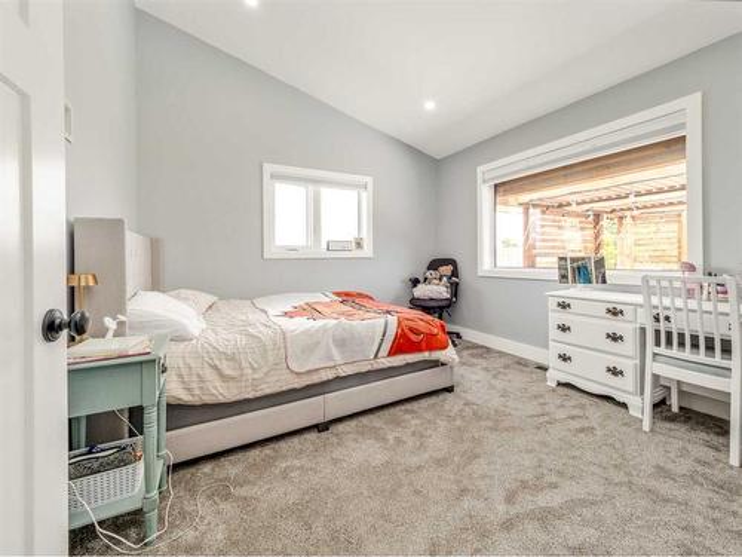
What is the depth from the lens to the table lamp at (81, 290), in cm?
149.5
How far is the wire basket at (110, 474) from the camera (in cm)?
120.8
